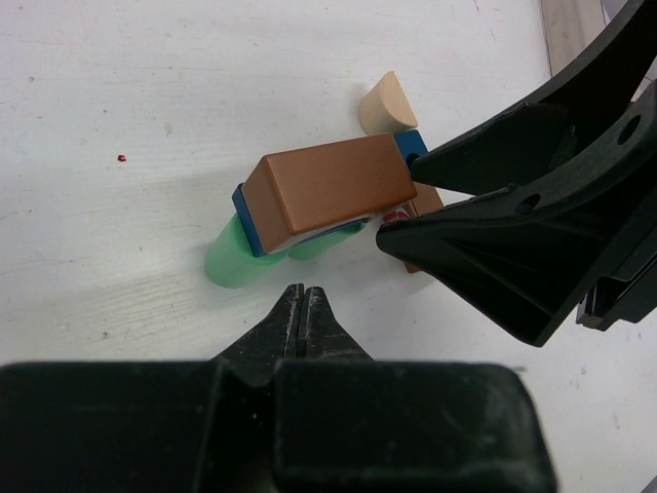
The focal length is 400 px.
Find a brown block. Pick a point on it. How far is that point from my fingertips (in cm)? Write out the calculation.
Where the fingertips would meet: pixel (306, 295), depth ≈ 14.9 cm
Brown block: pixel (302, 192), depth ≈ 13.8 cm
Forward = object depth - fingertip depth = 13.8 - 14.9 = -1.1 cm
Right of the fingertips ≈ -0.1 cm
Down from the fingertips ≈ -3.7 cm
Straight-line distance = sqrt(forward^2 + right^2 + down^2) = sqrt((-1.1)^2 + (-0.1)^2 + (-3.7)^2) = 3.9 cm
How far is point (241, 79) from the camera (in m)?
0.263
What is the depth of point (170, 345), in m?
0.205
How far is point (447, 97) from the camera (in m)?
0.349
